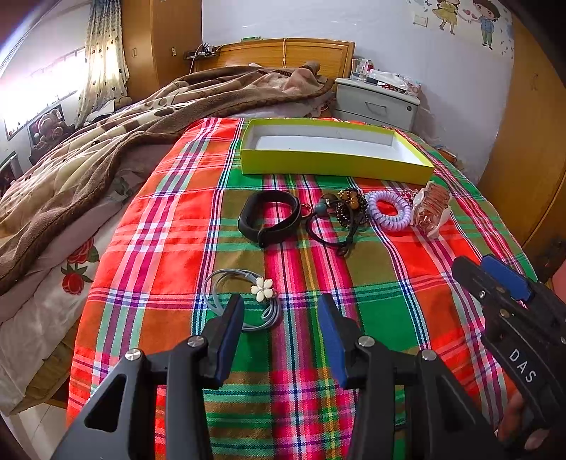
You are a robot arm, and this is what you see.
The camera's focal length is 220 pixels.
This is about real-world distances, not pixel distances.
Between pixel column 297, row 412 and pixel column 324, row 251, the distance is 13 cm.
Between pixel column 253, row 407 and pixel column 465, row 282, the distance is 16 cm.
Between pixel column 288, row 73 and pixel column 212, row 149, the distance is 98 cm.
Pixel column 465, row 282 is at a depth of 11 cm.
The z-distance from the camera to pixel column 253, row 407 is 10 cm.
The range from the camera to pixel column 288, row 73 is 91 cm.
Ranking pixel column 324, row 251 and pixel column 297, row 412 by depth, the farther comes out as pixel column 324, row 251.
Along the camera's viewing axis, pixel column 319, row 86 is 80 cm out.
